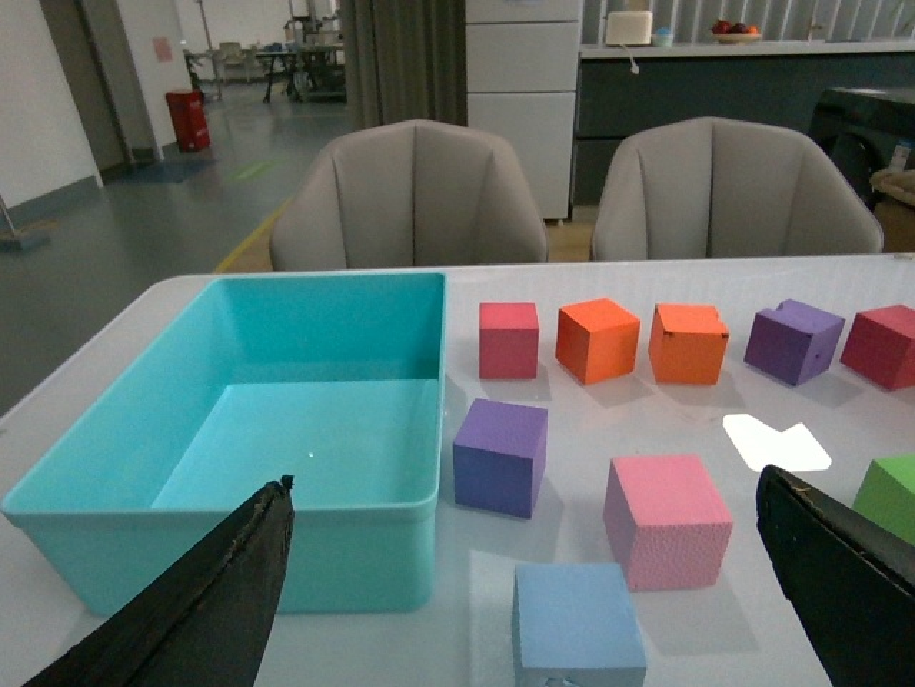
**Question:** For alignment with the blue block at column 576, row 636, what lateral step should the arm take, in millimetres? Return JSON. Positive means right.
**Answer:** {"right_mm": 50}

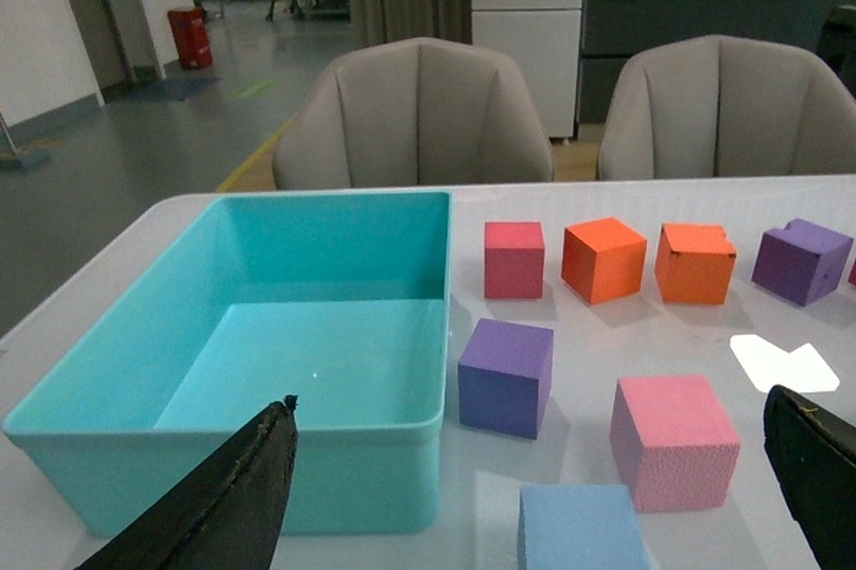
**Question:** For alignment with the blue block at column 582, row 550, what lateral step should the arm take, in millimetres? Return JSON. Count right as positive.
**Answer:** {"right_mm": 51}

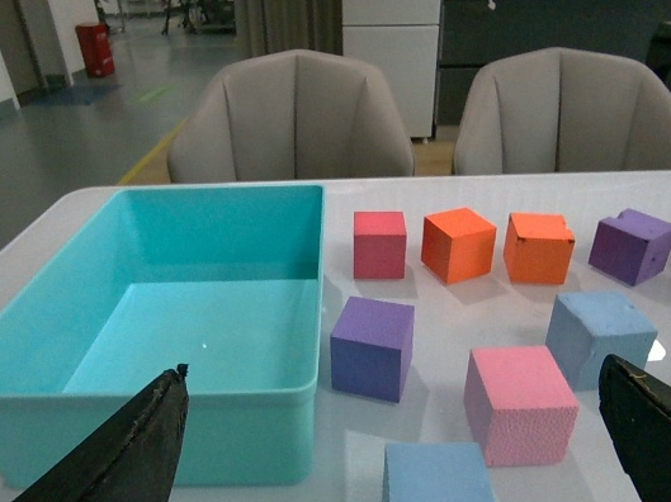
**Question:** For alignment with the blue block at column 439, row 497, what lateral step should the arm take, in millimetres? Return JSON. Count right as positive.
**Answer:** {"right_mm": 51}

